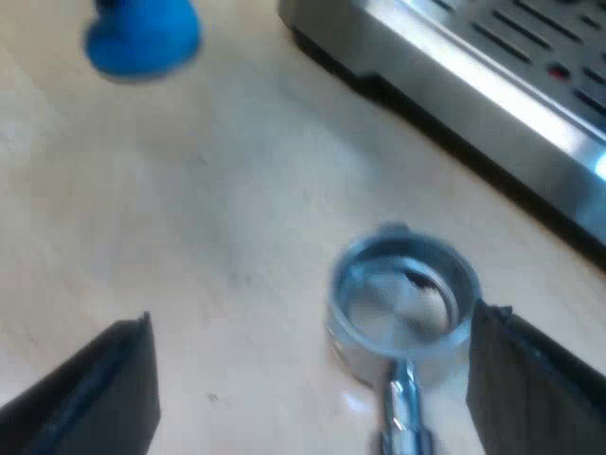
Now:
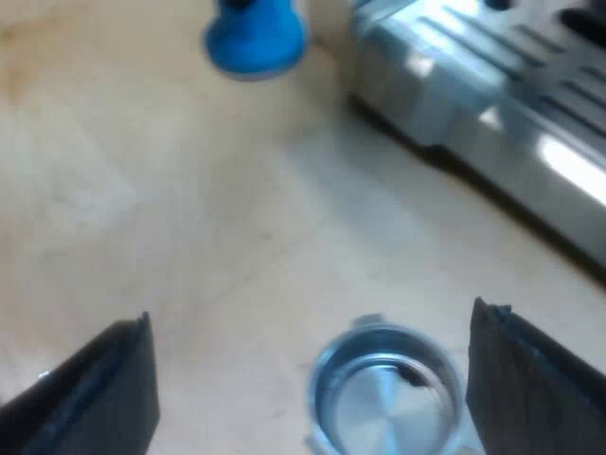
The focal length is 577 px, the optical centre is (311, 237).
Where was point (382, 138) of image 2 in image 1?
[319, 72]
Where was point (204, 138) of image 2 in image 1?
hidden
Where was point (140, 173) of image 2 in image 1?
[68, 100]
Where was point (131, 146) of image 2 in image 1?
[58, 73]
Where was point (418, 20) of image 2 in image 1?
out of view
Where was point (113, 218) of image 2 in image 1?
[39, 145]
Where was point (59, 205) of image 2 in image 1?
out of view
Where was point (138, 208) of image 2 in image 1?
[67, 135]
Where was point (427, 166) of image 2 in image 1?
[363, 99]
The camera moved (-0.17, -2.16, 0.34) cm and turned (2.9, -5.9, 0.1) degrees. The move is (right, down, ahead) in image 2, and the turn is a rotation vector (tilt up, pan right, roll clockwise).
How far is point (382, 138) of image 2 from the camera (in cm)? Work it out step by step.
In image 1: (319, 72)
Lens distortion: small
With the camera's turn undone = (319, 72) rotated by (-2.9, 5.9, -0.1) degrees = (378, 102)
Parallax in y = 102 - 138 = -36 px
Pixels from centre = 102 - 237 = -135 px
Depth = (focal length · move down - pixels from centre · move ahead) / parallax = (577 · (-2.16) - (-135) · 0.34) / (-36) = (-1246.32 - (-45.9)) / (-36) = -1200.42 / (-36) = 33.3 cm
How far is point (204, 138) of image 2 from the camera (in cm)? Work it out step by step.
In image 1: hidden, so can't triangulate
Estimated depth ≈ 34.7 cm
